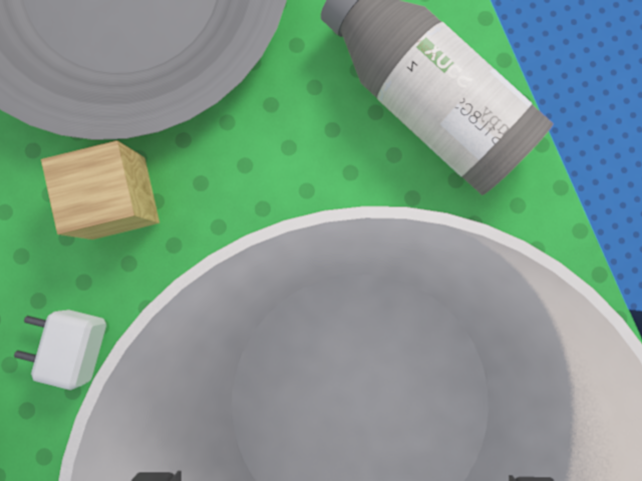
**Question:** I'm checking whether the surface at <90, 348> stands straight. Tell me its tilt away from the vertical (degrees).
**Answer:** 1

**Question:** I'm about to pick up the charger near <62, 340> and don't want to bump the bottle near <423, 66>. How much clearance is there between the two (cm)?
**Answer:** 19.0

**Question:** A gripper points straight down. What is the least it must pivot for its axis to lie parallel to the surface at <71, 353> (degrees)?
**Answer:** 89

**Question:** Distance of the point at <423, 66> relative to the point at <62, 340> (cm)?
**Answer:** 22.9

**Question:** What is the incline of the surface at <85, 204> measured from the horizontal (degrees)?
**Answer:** 0

